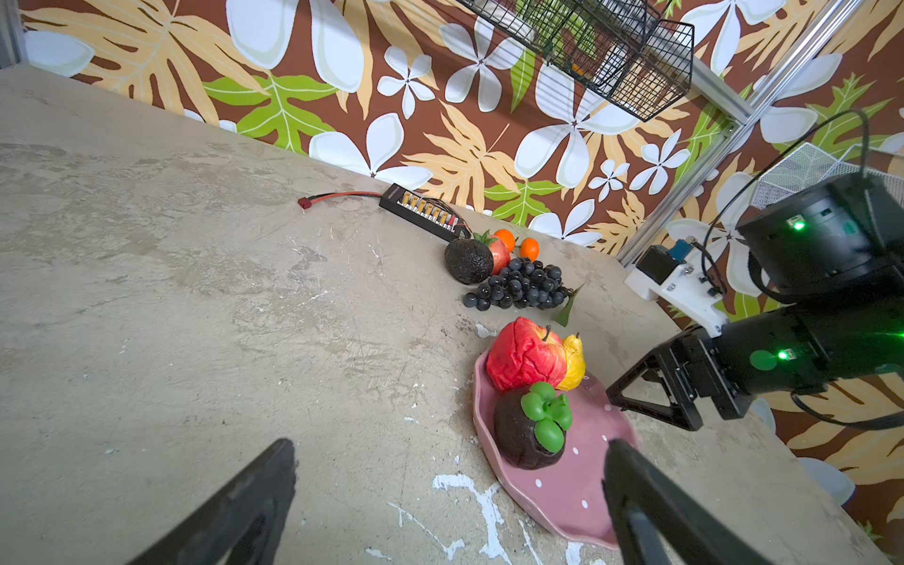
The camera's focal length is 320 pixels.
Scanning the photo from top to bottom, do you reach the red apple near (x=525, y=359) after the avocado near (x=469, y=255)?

Yes

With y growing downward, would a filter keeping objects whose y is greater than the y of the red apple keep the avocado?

No

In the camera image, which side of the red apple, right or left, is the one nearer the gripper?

Left

